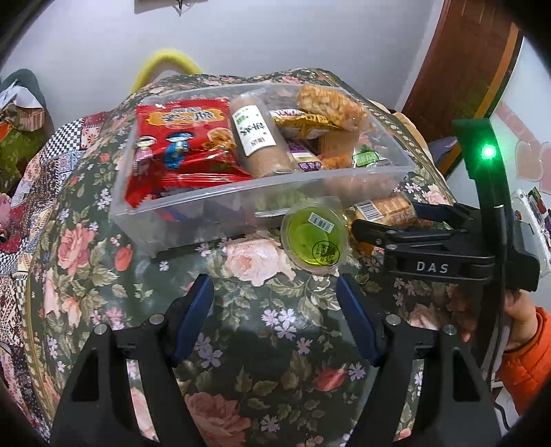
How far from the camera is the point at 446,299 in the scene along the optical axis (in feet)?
0.518

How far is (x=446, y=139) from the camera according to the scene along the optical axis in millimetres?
1186

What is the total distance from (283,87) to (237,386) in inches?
11.81

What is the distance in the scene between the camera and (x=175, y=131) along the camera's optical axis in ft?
0.412

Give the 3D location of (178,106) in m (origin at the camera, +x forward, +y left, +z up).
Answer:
(0.156, 0.088, 0.105)

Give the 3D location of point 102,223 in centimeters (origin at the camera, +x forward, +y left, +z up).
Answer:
(17.3, 18.9, -0.2)

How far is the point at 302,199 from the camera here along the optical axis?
0.160m

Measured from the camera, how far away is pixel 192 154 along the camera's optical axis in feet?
0.393

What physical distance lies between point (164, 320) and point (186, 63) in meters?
1.372

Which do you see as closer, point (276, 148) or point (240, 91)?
point (276, 148)

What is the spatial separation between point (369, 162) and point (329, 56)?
1.548 m

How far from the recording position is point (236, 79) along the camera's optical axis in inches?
21.32

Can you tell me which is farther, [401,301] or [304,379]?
[401,301]

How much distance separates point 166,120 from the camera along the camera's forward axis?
0.134 m

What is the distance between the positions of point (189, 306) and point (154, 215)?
6.8cm

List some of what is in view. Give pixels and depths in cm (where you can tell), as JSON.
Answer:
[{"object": "green jelly cup", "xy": [314, 241], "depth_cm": 15.4}, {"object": "clear plastic box", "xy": [193, 209]}]

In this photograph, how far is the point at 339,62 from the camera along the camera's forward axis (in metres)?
1.217

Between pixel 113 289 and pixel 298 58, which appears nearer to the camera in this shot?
pixel 113 289
